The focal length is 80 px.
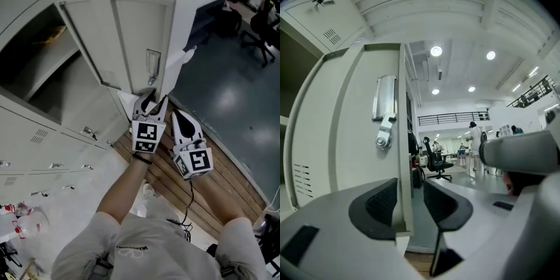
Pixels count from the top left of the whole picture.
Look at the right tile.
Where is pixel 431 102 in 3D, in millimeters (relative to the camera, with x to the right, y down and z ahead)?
(942, -3013, 6337)

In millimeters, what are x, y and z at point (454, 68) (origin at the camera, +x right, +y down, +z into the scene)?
(2021, -3910, 3592)

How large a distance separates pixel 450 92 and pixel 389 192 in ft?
22.315

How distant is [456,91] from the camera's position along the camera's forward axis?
5299 mm

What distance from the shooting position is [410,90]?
177.39 inches

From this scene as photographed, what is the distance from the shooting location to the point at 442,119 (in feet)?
19.753

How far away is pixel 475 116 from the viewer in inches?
223.26

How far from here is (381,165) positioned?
0.365 ft

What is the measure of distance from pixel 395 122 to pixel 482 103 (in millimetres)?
8065

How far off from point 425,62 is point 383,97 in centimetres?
498.7

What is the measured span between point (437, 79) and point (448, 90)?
1293 millimetres

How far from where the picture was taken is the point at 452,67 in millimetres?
3536

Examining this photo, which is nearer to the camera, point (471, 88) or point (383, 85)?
point (383, 85)

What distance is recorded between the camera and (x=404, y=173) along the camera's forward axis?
4.10 inches

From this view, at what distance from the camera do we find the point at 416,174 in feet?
5.350

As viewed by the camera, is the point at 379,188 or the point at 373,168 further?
the point at 373,168

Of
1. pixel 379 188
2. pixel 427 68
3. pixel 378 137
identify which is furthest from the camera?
pixel 427 68
